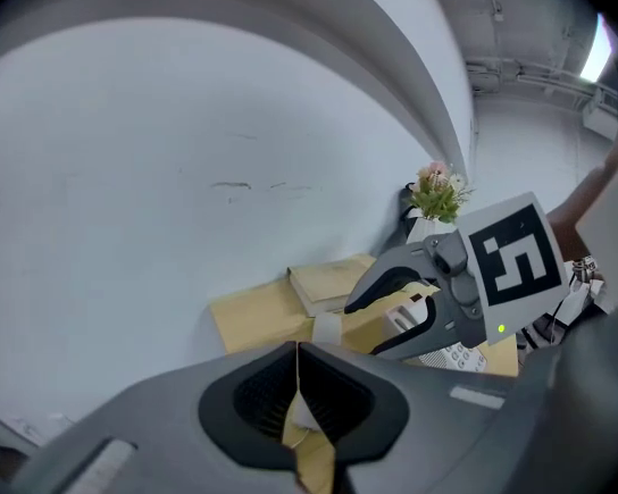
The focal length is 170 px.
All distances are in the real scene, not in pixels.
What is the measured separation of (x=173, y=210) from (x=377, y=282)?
13.55 inches

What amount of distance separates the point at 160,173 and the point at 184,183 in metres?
0.046

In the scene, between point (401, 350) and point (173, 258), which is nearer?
point (401, 350)

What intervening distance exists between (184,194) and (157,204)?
5.2cm

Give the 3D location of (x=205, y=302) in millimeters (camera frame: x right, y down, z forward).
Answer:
(-238, 126, 340)

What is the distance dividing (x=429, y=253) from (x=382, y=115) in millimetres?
670

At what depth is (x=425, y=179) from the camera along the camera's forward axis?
0.379m

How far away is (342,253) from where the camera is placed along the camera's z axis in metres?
0.621

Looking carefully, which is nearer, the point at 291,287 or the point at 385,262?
the point at 385,262

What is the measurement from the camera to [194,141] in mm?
244

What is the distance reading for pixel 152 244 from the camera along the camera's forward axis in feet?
0.798

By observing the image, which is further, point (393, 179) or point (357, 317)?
point (393, 179)

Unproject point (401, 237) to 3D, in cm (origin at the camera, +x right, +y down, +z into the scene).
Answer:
(55.7, -6.0, 97.4)

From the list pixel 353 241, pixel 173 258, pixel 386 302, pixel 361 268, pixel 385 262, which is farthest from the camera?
pixel 353 241

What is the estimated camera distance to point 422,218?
1.360 ft

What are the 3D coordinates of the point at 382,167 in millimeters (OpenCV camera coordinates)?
(292, -319, 634)

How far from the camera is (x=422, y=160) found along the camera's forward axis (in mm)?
907

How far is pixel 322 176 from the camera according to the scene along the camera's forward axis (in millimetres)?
454

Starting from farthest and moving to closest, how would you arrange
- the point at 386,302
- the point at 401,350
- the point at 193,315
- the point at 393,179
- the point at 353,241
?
1. the point at 393,179
2. the point at 353,241
3. the point at 386,302
4. the point at 193,315
5. the point at 401,350

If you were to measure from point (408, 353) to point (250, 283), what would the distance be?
1.198ft

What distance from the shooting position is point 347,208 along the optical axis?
560 mm

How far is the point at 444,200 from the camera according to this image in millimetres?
360

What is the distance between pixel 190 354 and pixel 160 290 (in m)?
0.209
